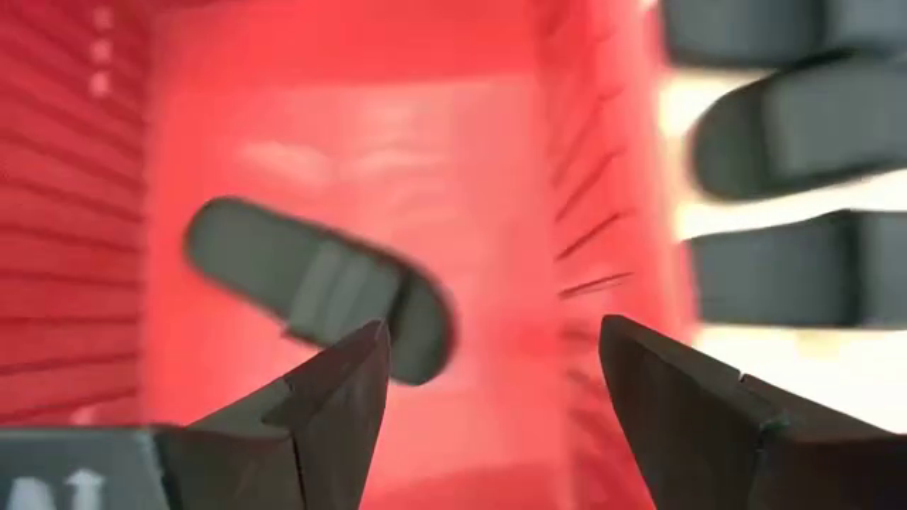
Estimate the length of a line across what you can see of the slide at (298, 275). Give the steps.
Physical span ~ 25.8 cm
Edges: (189, 227), (451, 342)
Span in pixels = sqrt((451 - 189)**2 + (342 - 227)**2) = 286 px
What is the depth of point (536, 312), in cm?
41.2
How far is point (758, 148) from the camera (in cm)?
38.7
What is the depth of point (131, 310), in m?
0.410
